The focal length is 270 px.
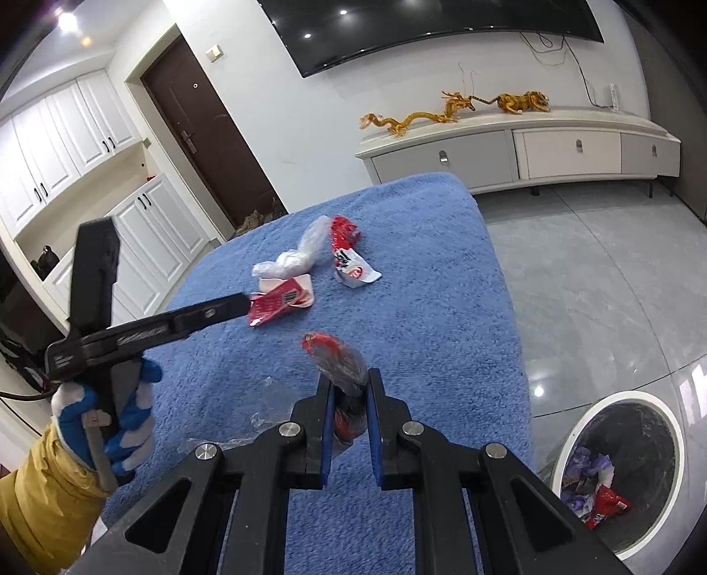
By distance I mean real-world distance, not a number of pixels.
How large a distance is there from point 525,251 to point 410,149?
1.871ft

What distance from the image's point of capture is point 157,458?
0.21 m

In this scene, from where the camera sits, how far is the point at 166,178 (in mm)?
1772

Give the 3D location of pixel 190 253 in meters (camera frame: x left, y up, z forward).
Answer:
(1.388, 0.474, 2.054)

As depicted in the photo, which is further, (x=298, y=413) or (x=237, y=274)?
(x=237, y=274)

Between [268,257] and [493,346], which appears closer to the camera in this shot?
[493,346]

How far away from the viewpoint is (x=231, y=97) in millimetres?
1008

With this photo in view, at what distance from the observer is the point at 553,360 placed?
21.26 inches

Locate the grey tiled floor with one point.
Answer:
[596, 274]

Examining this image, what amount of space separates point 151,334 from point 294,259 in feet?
0.64

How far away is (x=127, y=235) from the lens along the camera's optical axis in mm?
1455

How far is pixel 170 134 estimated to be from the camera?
1.61m

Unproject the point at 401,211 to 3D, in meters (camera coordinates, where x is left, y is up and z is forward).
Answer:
(-0.068, 0.125, 0.334)

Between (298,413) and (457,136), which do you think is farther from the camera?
(457,136)

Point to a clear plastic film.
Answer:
[264, 411]

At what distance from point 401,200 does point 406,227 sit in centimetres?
7.6

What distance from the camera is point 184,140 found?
1.72 metres

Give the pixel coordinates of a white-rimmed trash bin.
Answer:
[663,424]

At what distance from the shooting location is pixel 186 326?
0.503ft

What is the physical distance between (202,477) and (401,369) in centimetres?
15.0
